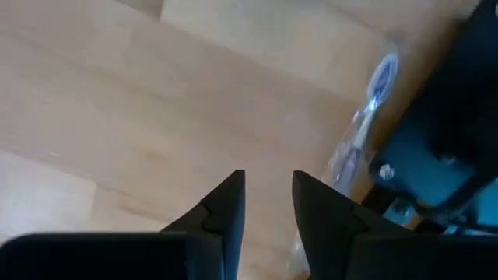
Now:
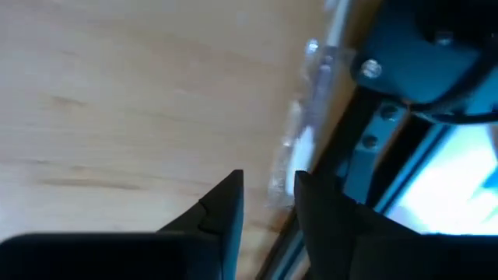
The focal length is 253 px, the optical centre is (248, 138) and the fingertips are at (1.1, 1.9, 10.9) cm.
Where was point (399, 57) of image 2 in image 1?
[410, 166]
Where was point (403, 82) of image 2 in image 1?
[414, 186]
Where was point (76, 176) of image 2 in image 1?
[145, 208]
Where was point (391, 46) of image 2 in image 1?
[403, 157]
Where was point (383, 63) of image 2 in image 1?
[395, 169]
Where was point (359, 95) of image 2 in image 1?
[376, 189]
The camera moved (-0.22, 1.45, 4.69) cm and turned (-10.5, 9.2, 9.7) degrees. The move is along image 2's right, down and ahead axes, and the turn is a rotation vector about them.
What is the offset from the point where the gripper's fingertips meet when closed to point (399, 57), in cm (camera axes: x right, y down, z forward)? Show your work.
Same point in image 1: (410, 166)
Lens distortion: small
Corrected for the turn = (410, 166) rotated by (10.5, -9.2, -9.7) degrees = (357, 97)
Disparity in x = 357 - 399 = -42 px
Pixels from centre = 357 - 248 = 109 px
Depth = (focal length · move right - pixels from centre · move ahead) / disparity = (253 · (-0.22) - 109 · 4.69) / (-42) = (-55.66 - 511.21) / (-42) = -566.87 / (-42) = 13.5 cm
Right of the camera ≈ 8.2 cm
Down from the camera ≈ -4.4 cm
Offset = (right, down, depth) - fingertips = (8.2, -4.4, 13.5) - (1.1, 1.9, 10.9) = (7.1, -6.3, 2.6) cm
Would closing now pinch that exact spot? no
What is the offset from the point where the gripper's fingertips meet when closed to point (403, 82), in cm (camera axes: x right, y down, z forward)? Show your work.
Same point in image 1: (414, 186)
Lens distortion: small
Corrected for the turn = (414, 186) rotated by (10.5, -9.2, -9.7) degrees = (361, 115)
Disparity in x = 361 - 403 = -42 px
Pixels from centre = 361 - 248 = 113 px
Depth = (focal length · move right - pixels from centre · move ahead) / disparity = (253 · (-0.22) - 113 · 4.69) / (-42) = (-55.66 - 529.97) / (-42) = -585.63 / (-42) = 13.9 cm
Right of the camera = (x - centre x) · depth / focal length = (403 - 248) · 13.9 / 253 = 8.5 cm
Down from the camera = (y - centre y) · depth / focal length = (82 - 138) · 13.9 / 253 = -3.1 cm
Offset = (right, down, depth) - fingertips = (8.5, -3.1, 13.9) - (1.1, 1.9, 10.9) = (7.4, -5.0, 3.0) cm
Would closing now pinch that exact spot? no
